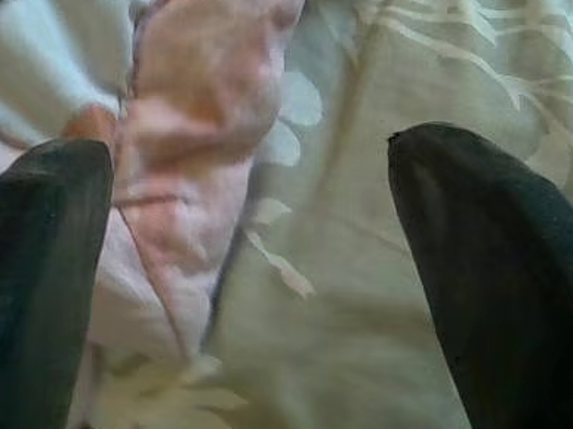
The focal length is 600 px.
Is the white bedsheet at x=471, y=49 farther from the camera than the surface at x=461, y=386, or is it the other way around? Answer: the white bedsheet at x=471, y=49
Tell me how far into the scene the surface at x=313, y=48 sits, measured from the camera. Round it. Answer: 0.21 metres
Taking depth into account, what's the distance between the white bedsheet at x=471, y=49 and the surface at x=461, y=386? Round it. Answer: 0.16 metres
